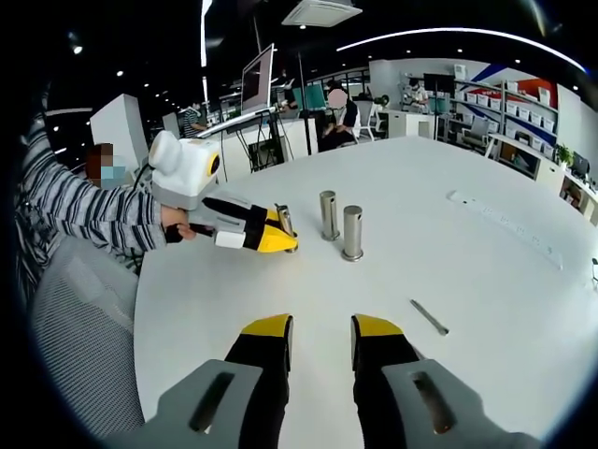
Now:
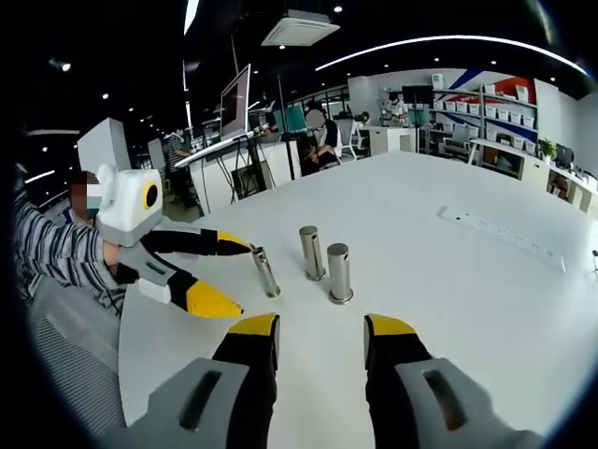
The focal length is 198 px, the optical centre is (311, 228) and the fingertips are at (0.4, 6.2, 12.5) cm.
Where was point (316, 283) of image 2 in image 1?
[330, 243]
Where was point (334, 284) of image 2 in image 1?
[346, 243]
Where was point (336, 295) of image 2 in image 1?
[348, 252]
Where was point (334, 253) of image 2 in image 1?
[350, 213]
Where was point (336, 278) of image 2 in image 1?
[349, 237]
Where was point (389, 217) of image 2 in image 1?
[401, 194]
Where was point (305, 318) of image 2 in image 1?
[317, 275]
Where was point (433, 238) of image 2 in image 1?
[439, 217]
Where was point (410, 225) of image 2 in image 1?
[420, 203]
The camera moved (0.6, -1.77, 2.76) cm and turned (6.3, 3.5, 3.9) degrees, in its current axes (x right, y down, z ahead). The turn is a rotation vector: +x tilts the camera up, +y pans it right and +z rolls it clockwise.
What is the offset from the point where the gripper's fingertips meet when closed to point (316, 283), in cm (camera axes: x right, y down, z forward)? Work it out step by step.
In image 1: (330, 243)
Lens distortion: too large to triangulate
Estimated depth ≈ 22.7 cm
Right of the camera ≈ 0.6 cm
Down from the camera ≈ 6.5 cm
Offset = (right, down, depth) - fingertips = (0.6, 6.5, 22.7) - (0.4, 6.2, 12.5) = (0.2, 0.3, 10.2) cm
Between the fingers? no
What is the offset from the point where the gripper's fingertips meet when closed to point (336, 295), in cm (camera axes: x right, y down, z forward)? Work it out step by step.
In image 1: (348, 252)
Lens distortion: too large to triangulate
Estimated depth ≈ 19.4 cm
Right of the camera ≈ 2.6 cm
Down from the camera ≈ 6.8 cm
Offset = (right, down, depth) - fingertips = (2.6, 6.8, 19.4) - (0.4, 6.2, 12.5) = (2.2, 0.6, 6.9) cm
Between the fingers? no
